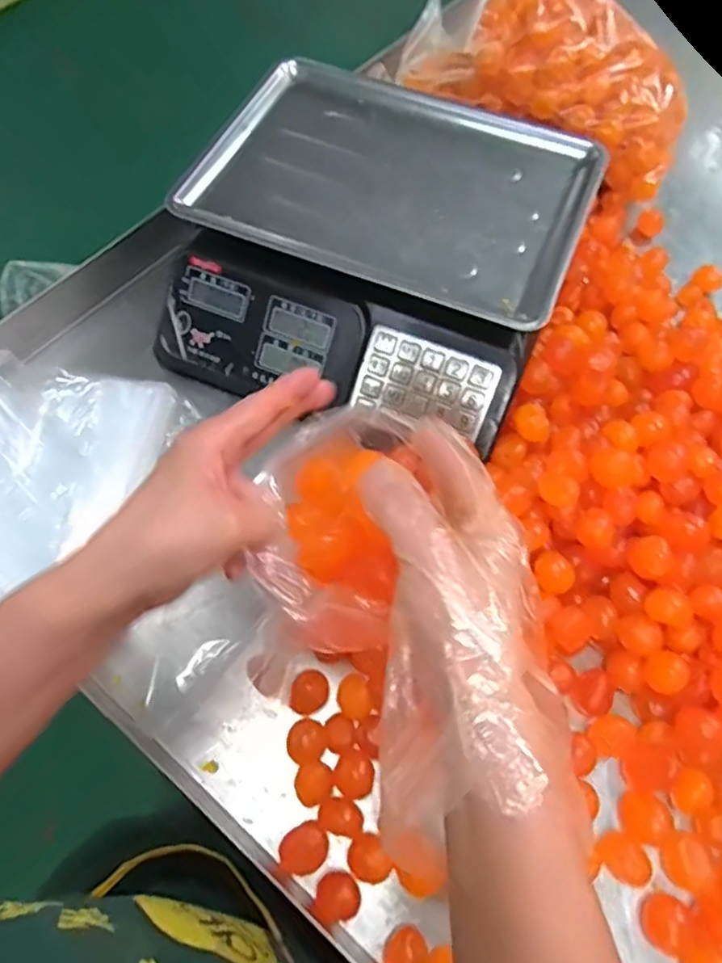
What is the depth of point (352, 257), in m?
0.536
